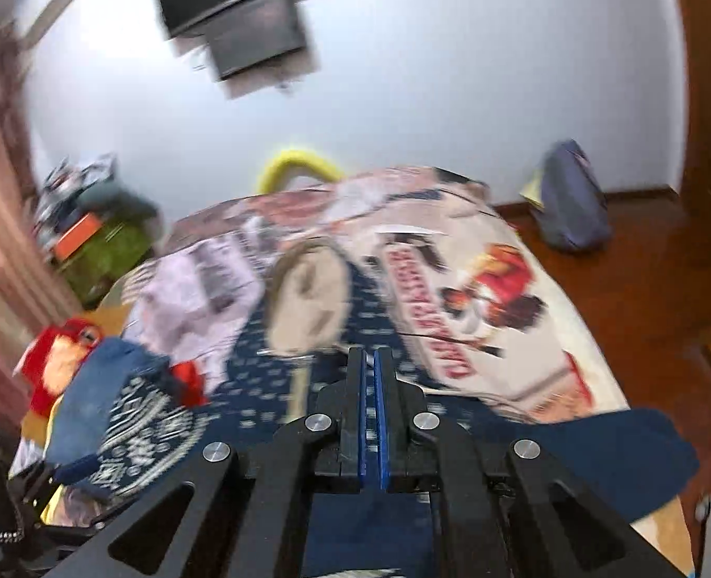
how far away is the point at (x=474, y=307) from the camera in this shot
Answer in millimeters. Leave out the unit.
443

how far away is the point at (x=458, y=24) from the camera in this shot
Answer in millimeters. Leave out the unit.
890

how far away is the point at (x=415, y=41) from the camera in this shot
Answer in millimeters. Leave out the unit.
963

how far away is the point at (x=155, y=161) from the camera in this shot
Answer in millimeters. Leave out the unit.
1340

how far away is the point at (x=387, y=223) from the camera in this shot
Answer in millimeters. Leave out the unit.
559

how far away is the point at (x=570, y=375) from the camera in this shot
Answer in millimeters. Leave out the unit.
301

